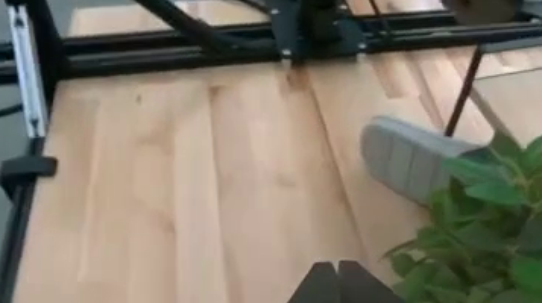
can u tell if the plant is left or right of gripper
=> right
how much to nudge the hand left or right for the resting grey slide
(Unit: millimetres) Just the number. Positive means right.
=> 103
